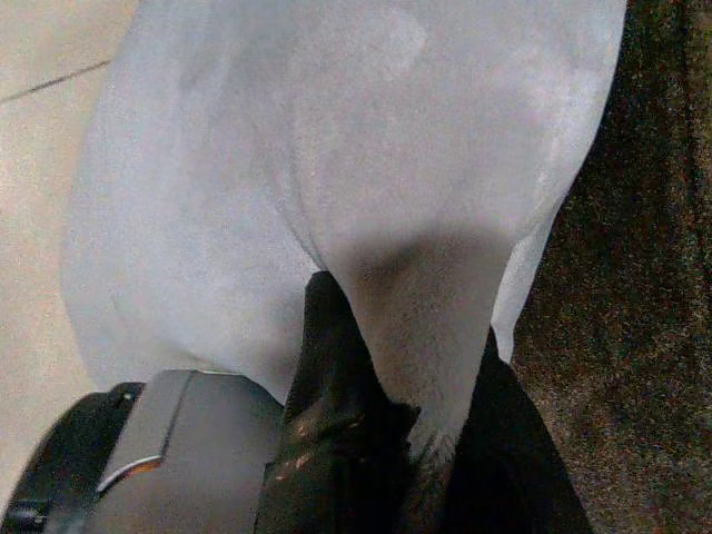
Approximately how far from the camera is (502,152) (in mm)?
69

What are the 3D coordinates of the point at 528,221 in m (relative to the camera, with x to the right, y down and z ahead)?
(0.025, -0.006, 0.067)

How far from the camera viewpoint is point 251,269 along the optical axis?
0.106 meters

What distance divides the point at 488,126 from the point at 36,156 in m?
0.483

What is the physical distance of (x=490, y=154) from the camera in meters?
0.069

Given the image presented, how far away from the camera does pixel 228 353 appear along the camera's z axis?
4.60 inches

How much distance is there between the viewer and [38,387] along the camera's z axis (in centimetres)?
37.6

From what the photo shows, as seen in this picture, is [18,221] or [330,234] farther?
[18,221]

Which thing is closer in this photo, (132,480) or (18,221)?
(132,480)

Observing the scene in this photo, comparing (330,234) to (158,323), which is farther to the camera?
(158,323)

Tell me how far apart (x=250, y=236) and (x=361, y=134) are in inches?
1.68

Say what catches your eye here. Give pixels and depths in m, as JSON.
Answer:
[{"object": "grey pillow", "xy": [335, 167], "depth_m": 0.074}]

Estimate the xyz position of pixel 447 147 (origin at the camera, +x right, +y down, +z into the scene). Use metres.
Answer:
(0.014, -0.017, 0.070)

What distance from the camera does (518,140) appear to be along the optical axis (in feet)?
0.228

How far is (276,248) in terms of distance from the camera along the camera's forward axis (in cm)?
9.9

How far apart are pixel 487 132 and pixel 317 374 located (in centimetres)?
4.4

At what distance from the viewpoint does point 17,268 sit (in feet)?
1.299
